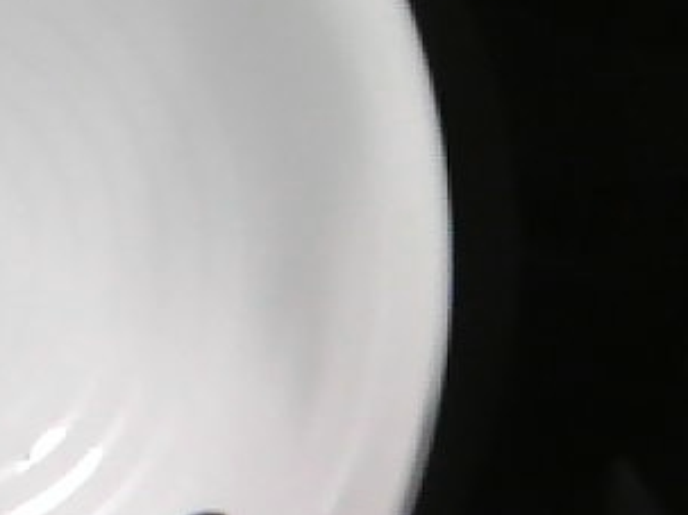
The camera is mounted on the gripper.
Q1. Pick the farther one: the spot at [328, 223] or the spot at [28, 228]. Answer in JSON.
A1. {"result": "spot at [28, 228]"}

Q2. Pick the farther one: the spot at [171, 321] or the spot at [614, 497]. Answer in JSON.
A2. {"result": "spot at [171, 321]"}

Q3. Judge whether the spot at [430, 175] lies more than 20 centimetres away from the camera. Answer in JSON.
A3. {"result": false}

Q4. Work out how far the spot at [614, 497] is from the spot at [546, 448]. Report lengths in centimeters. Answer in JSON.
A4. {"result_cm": 4}

